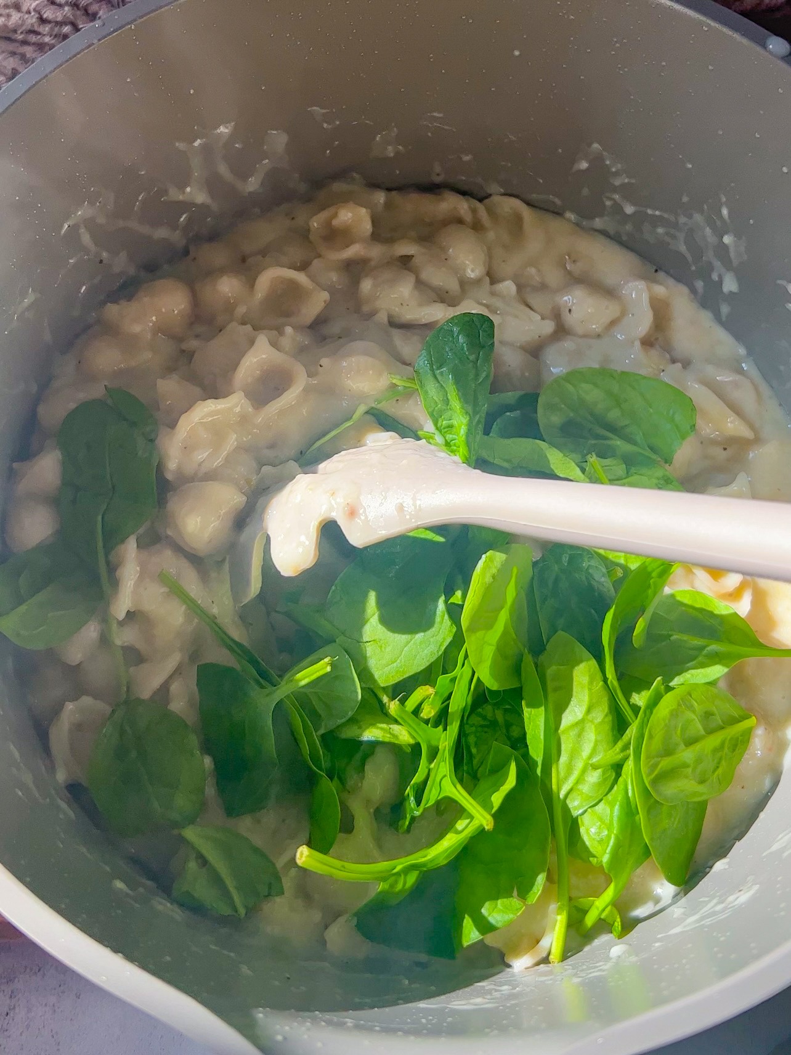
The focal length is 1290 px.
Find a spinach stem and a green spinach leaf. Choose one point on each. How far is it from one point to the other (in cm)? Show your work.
Spinach stem: at (560, 861), depth ≈ 29.0 cm
Green spinach leaf: at (429, 853), depth ≈ 28.4 cm
Difference across the image ≈ 3.0 cm
Depth difference = 29.0 - 28.4 = 0.6 cm
Distance = sqrt(difference across the image^2 + depth difference^2) = sqrt(3.0^2 + 0.6^2) = 3.1 cm
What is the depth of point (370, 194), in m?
0.37
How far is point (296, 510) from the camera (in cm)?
29.1
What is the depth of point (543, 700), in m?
0.29
